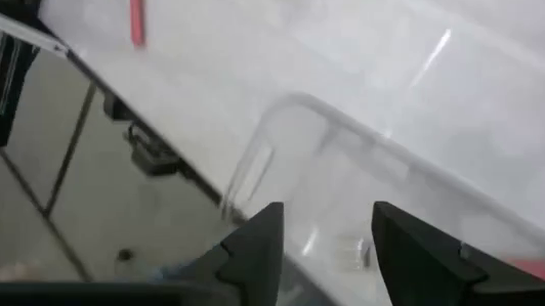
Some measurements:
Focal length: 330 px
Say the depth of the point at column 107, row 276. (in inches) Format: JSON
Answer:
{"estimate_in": 80.8}
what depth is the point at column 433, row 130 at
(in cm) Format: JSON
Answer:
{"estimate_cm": 29.1}
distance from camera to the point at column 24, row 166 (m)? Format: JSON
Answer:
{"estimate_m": 2.548}
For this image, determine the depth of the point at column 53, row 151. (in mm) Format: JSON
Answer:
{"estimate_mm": 2325}
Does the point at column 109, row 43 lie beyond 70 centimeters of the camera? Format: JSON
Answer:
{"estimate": false}
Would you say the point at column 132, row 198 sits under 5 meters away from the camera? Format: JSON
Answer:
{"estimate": true}
